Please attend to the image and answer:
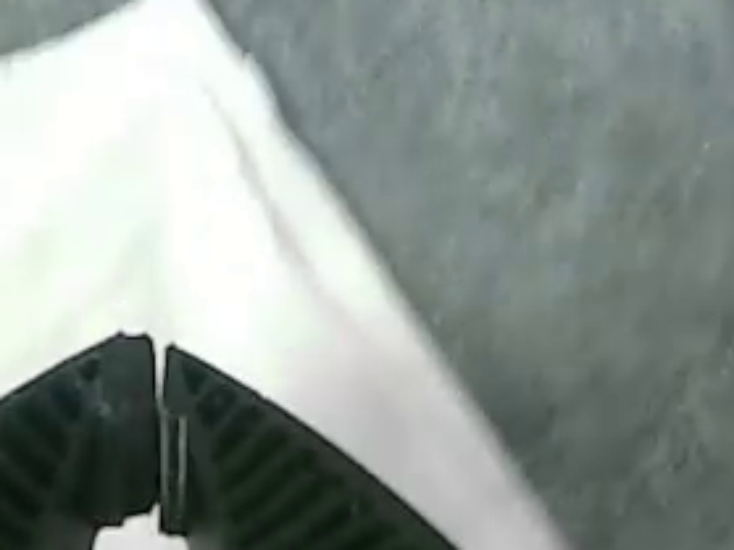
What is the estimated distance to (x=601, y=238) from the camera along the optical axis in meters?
0.238

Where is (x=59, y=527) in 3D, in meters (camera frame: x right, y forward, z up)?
(-0.025, 0.096, -0.021)

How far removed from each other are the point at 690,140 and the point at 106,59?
117 millimetres

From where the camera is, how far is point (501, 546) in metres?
0.231

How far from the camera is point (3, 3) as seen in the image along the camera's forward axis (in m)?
0.204

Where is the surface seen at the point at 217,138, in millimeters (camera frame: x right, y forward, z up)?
(-25, 198, 23)

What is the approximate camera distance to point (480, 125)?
0.752 ft

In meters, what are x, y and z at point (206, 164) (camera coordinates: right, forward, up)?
(-0.027, 0.198, 0.019)

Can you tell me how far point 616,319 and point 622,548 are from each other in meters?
0.045

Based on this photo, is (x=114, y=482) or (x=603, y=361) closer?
(x=114, y=482)

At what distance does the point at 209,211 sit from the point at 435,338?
56 mm

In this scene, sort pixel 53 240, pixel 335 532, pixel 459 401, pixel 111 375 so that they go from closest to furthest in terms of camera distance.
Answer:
pixel 335 532, pixel 111 375, pixel 53 240, pixel 459 401

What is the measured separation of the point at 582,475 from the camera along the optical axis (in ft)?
0.794

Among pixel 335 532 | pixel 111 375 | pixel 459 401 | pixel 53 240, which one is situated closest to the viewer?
pixel 335 532

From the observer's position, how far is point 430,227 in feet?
0.750

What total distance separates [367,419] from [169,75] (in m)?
0.071

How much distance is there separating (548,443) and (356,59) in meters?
0.084

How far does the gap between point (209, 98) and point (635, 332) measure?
3.89 inches

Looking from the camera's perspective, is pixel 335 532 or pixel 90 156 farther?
pixel 90 156

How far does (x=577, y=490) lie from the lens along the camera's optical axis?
9.53 inches

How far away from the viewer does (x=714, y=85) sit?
241mm

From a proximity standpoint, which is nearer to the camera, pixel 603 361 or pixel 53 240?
pixel 53 240

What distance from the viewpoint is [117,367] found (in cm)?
11.9
